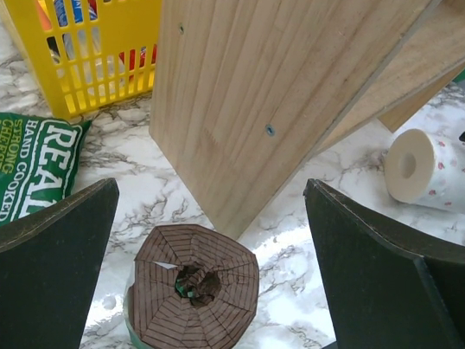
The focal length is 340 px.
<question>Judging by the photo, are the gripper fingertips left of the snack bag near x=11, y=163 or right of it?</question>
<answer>right</answer>
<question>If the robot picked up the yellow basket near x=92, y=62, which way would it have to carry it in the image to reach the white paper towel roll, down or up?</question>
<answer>down</answer>
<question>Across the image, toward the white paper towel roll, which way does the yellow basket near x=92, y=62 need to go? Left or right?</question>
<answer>right</answer>
